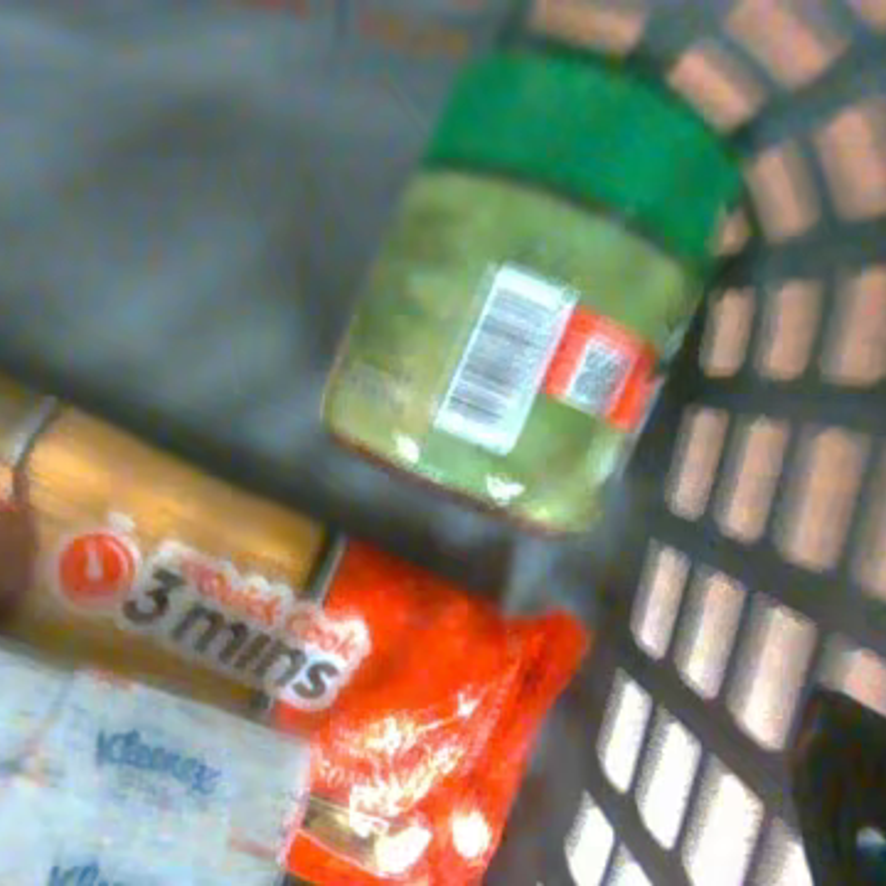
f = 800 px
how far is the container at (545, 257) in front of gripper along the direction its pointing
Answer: 8 cm.
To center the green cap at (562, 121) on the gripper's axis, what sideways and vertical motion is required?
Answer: 3 cm to the right / 6 cm up.
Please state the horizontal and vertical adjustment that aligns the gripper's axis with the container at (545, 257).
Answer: 3 cm to the right / 4 cm up.
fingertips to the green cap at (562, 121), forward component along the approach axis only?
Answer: 9 cm.
